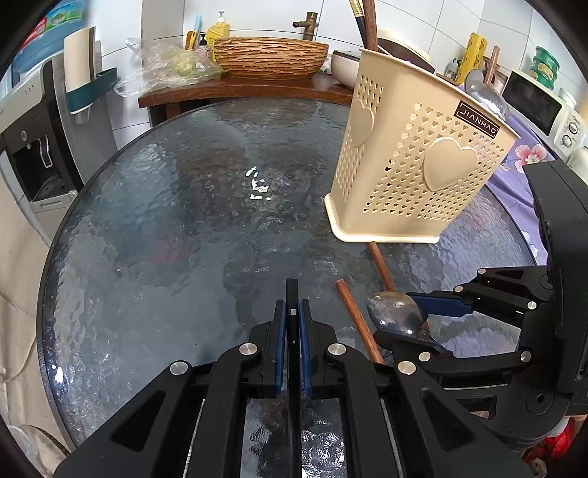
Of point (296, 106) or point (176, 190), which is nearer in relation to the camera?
point (176, 190)

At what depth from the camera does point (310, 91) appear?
0.526 metres

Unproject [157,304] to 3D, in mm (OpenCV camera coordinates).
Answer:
(-102, 43, 143)

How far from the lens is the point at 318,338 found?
8.7cm

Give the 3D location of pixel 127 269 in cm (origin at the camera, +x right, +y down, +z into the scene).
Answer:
(-14.2, 1.9, 15.3)

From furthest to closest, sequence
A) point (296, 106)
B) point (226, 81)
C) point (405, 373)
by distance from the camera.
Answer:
1. point (226, 81)
2. point (296, 106)
3. point (405, 373)

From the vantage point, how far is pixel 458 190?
0.159m

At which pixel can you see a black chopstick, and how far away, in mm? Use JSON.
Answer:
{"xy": [291, 294], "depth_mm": 126}

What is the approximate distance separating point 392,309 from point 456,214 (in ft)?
0.410

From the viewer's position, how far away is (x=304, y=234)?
0.203 m

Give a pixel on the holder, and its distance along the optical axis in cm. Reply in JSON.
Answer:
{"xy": [415, 165], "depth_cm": 13.3}

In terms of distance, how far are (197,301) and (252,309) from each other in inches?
1.62

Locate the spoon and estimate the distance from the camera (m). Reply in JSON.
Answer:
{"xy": [395, 313], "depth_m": 0.151}

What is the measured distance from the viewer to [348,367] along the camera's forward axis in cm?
6.7

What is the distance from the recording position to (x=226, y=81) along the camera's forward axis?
1.668ft

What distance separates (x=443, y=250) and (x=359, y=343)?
0.155m

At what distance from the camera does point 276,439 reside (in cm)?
10.2

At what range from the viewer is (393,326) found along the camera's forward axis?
147mm

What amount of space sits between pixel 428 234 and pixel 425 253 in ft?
0.070

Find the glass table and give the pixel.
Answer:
(165, 228)

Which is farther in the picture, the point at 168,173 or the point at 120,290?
the point at 168,173
